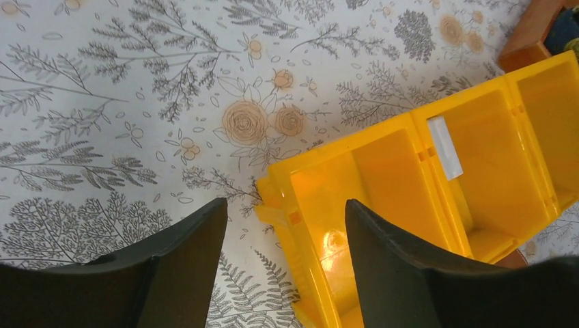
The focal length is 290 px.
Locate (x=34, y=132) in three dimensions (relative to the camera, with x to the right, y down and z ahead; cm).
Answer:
(-17.6, -2.4, 19.9)

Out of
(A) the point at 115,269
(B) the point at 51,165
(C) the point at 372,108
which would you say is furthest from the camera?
(C) the point at 372,108

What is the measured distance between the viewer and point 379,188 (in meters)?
0.264

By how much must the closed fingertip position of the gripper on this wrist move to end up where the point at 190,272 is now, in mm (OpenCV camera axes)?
(-31, 16, -52)

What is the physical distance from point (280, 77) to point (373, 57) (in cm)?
11.1

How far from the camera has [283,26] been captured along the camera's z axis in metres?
0.275

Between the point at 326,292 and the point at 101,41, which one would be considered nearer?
the point at 326,292

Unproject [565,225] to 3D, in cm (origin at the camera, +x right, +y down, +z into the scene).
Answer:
(37.6, 8.0, 39.8)

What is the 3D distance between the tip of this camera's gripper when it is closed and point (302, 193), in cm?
11.4

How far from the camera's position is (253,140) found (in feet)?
0.832

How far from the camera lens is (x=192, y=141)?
23.5cm

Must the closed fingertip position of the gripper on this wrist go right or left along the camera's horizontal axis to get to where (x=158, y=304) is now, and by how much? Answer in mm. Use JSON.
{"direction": "left", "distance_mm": 31}

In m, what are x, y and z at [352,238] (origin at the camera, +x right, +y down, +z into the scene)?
(0.028, 0.033, 0.135)

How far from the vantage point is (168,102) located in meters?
0.232

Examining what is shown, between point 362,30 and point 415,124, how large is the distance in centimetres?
14.5

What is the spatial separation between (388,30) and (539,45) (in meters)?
0.181

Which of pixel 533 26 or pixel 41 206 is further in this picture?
pixel 533 26

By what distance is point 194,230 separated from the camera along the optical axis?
100 millimetres

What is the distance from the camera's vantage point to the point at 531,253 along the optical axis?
0.369 m

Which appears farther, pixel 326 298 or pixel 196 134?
pixel 196 134

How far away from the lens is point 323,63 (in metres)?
0.286

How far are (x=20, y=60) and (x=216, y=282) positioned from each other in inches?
8.30

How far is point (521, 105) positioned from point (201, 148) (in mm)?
288

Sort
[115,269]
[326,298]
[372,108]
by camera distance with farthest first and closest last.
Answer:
[372,108], [326,298], [115,269]

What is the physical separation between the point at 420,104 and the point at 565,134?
0.546 feet

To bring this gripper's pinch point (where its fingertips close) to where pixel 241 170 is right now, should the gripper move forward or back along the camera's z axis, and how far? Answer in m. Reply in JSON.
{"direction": "forward", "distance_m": 0.098}

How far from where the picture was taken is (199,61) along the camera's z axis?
0.799 feet
